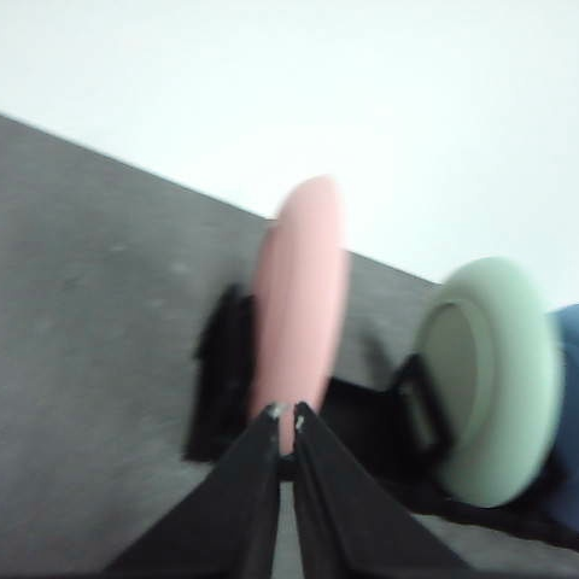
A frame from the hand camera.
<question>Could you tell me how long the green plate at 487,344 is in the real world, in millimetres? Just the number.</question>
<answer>182</answer>
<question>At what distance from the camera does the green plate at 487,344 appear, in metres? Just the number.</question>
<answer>0.395</answer>
